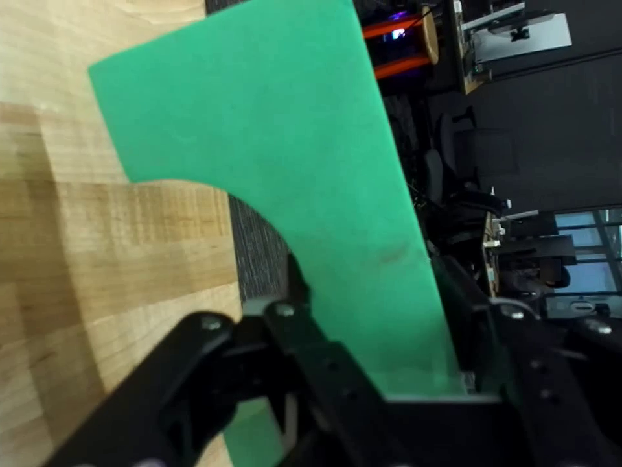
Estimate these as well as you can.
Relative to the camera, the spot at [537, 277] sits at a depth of 484.3 cm.
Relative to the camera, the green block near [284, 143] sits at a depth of 13.6 cm.
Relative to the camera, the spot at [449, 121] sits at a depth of 468.8 cm.
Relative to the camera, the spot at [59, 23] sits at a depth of 17.6 cm.
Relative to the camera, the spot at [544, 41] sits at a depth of 387.5 cm.
